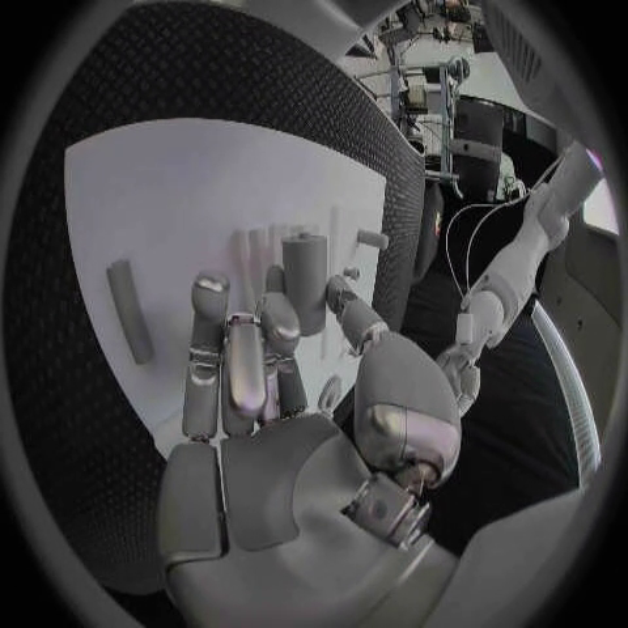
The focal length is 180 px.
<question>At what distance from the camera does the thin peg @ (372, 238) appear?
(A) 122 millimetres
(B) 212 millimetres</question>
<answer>(B) 212 millimetres</answer>
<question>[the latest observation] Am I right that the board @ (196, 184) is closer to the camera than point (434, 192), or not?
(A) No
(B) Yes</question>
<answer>(B) Yes</answer>
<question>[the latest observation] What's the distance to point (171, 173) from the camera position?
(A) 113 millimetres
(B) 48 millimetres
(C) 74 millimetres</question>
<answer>(C) 74 millimetres</answer>
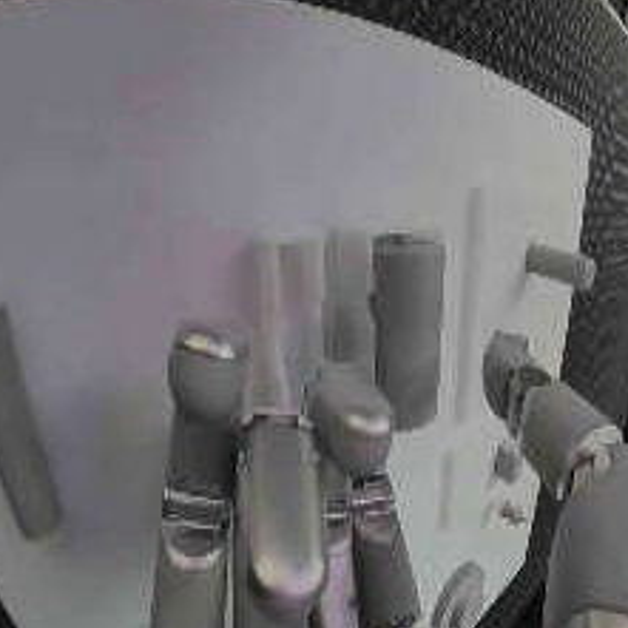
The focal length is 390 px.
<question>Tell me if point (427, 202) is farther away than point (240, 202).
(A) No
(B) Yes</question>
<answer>(B) Yes</answer>
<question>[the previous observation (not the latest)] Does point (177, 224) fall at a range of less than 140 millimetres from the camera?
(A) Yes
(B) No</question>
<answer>(A) Yes</answer>
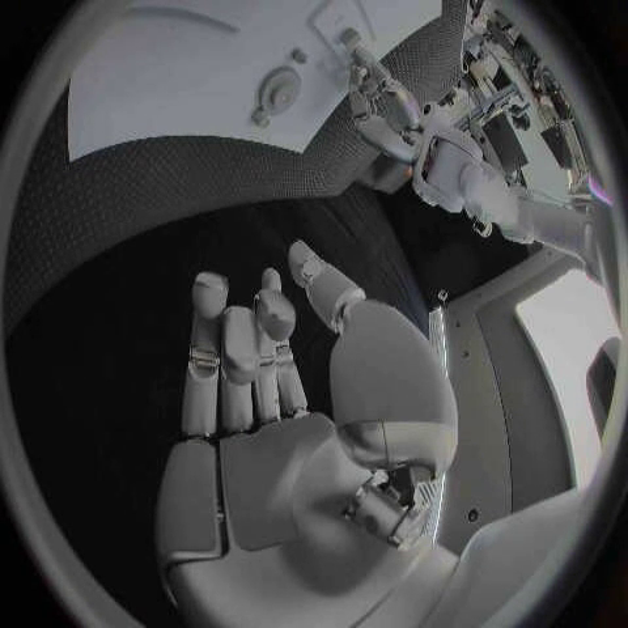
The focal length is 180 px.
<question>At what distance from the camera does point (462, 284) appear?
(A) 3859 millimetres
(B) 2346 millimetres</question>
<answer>(B) 2346 millimetres</answer>
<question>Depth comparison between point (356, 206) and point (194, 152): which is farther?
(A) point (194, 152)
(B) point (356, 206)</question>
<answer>(B) point (356, 206)</answer>
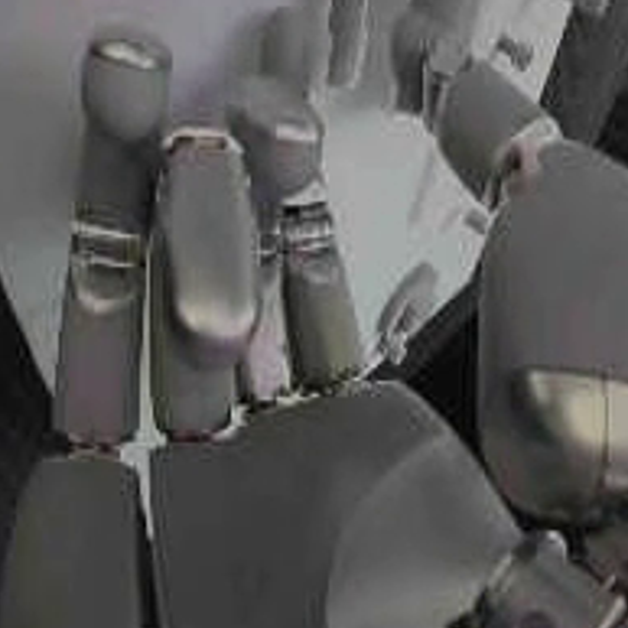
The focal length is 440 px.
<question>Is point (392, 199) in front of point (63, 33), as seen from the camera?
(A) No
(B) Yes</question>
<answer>(A) No</answer>
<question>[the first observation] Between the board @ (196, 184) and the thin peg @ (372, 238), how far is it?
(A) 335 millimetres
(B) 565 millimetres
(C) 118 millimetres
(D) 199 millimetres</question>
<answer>(D) 199 millimetres</answer>
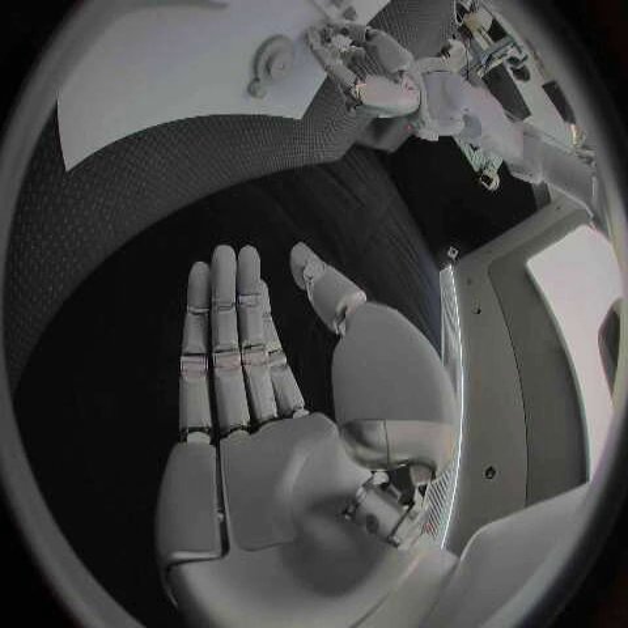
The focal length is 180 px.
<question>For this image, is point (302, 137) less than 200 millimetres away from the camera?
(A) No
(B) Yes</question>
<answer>(A) No</answer>
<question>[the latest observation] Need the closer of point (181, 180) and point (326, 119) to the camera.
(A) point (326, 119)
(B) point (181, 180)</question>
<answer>(B) point (181, 180)</answer>
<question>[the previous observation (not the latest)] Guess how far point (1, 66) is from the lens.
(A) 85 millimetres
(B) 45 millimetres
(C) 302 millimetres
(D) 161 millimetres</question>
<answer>(A) 85 millimetres</answer>
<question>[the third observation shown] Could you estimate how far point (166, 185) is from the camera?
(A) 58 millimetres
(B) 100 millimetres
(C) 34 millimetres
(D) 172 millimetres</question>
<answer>(D) 172 millimetres</answer>
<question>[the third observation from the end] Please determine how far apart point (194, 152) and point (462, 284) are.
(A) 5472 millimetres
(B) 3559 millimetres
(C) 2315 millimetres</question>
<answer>(B) 3559 millimetres</answer>
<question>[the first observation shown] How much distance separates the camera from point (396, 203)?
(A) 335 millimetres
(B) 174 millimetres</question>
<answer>(A) 335 millimetres</answer>
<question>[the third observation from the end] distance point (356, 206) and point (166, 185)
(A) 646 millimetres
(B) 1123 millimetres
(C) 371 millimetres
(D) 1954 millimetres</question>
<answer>(D) 1954 millimetres</answer>
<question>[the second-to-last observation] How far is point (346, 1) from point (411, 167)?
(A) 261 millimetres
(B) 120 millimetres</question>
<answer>(B) 120 millimetres</answer>
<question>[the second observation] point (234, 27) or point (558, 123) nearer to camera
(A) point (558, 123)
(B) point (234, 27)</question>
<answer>(B) point (234, 27)</answer>
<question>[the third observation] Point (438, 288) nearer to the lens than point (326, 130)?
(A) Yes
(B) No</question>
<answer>(B) No</answer>
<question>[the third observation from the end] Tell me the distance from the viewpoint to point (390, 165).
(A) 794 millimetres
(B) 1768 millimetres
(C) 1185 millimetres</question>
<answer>(C) 1185 millimetres</answer>
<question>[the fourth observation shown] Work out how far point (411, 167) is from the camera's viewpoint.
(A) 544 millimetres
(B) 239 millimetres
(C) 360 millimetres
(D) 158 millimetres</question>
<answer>(B) 239 millimetres</answer>
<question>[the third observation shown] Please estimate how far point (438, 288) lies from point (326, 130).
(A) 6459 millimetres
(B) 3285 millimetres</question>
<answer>(B) 3285 millimetres</answer>
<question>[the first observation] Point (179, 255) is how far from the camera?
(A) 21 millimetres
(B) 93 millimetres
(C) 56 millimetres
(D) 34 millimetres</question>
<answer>(B) 93 millimetres</answer>
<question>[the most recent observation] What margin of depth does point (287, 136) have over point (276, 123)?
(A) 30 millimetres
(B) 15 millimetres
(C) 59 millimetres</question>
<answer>(C) 59 millimetres</answer>
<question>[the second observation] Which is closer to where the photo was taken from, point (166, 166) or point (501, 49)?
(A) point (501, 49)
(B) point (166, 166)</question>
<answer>(B) point (166, 166)</answer>
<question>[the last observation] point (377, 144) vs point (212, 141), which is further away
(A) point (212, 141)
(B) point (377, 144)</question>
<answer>(B) point (377, 144)</answer>
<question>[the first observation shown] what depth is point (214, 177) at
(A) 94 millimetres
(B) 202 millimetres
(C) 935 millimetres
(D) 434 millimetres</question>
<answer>(A) 94 millimetres</answer>
